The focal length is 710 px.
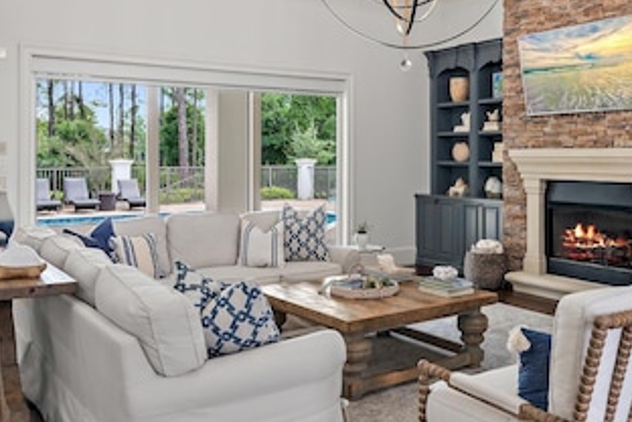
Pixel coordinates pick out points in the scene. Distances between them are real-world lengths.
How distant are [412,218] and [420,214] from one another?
20 cm

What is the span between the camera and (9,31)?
6.37 metres

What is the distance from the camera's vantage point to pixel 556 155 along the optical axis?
658 centimetres

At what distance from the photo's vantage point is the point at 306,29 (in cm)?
793

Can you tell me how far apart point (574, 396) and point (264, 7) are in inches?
246

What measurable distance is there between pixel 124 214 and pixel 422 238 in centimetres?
348

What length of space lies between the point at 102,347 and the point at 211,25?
16.5 feet

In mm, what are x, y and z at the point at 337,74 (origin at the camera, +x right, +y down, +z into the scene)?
(260, -1595, 8153)

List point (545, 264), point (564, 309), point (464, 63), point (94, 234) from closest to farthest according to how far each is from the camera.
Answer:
point (564, 309), point (94, 234), point (545, 264), point (464, 63)

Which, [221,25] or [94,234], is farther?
[221,25]

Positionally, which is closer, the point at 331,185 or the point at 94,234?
the point at 94,234

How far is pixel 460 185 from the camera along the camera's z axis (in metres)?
8.40

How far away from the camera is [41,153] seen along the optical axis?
6.95 m

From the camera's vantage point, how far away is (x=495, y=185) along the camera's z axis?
794 centimetres

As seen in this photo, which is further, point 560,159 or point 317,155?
point 317,155

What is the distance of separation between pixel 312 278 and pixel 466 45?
377cm

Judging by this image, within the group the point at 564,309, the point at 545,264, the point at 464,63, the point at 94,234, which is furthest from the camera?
the point at 464,63

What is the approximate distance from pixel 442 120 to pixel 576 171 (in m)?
2.64

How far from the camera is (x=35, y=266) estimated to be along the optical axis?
132 inches

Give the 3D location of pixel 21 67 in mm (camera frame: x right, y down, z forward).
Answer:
(-2541, -1261, 6434)

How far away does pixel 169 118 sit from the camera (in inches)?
300

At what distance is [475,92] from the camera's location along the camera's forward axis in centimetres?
806

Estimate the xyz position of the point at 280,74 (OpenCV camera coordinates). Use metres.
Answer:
(-0.37, -1.51, 7.77)
